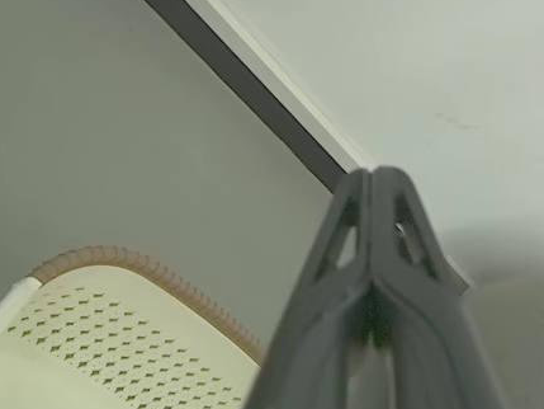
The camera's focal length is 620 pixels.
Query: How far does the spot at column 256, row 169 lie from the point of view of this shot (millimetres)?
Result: Roughly 721 mm.
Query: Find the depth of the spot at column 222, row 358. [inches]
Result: Roughly 18.2 in.
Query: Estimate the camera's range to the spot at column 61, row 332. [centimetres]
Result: Roughly 46.6 cm.
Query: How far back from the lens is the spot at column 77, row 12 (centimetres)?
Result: Roughly 60.0 cm.
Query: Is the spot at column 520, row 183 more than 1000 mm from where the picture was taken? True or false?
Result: False.
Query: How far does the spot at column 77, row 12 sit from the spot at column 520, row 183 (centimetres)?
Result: Roughly 51.6 cm.
